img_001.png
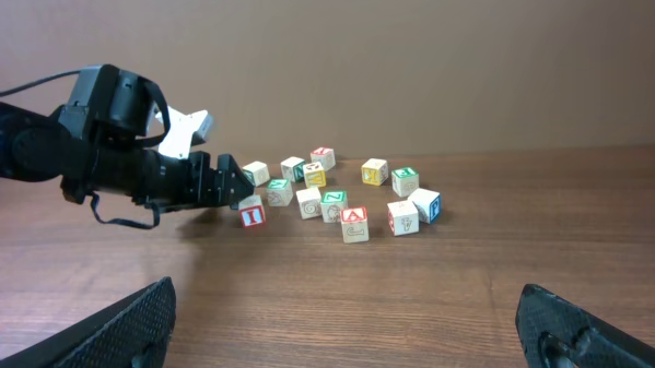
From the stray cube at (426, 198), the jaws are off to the left as seen in the photo.
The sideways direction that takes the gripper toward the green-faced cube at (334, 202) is left.
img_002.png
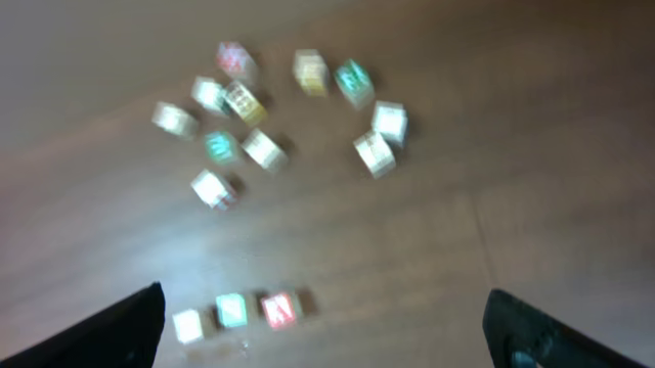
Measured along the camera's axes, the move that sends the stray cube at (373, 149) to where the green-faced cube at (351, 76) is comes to 2.3 centimetres left, 8.9 centimetres up and 2.4 centimetres forward.
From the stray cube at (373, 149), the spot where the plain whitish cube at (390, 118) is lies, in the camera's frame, 1.9 centimetres right, 3.6 centimetres up and 0.2 centimetres forward.
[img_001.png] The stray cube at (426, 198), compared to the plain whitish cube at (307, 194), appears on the right side in the image.
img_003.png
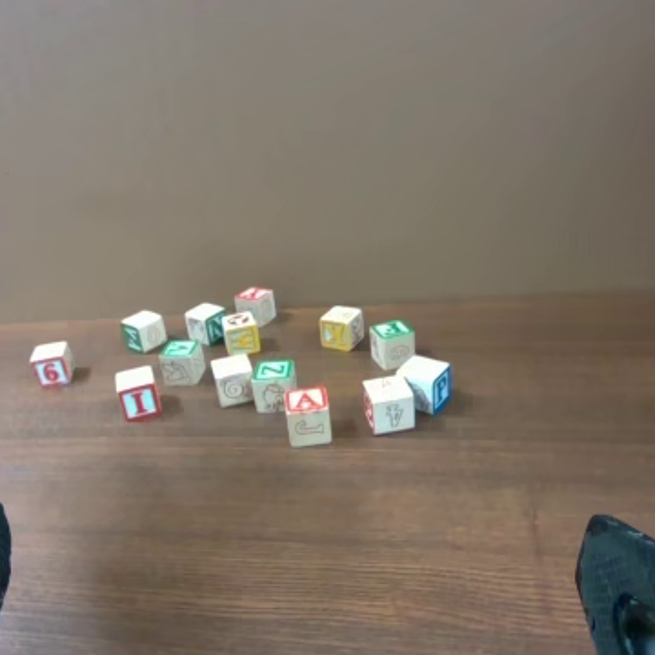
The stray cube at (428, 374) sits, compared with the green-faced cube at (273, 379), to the right in the photo.
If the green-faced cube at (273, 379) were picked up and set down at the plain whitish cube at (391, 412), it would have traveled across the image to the right.
